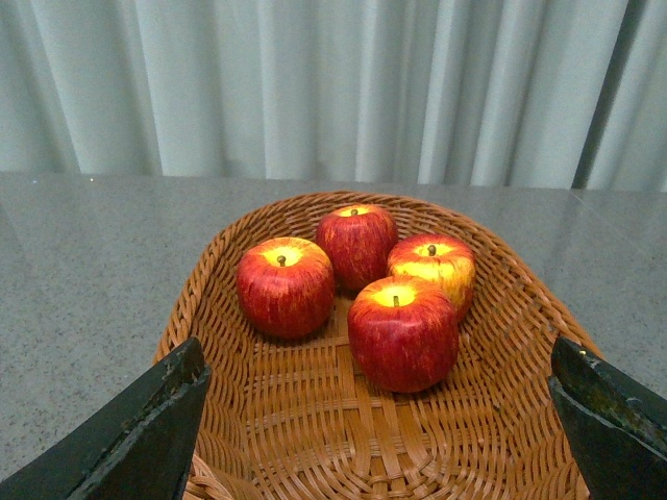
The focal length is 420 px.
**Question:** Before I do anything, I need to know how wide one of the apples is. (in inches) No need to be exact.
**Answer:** 3

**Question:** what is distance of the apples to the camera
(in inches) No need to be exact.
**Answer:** 10

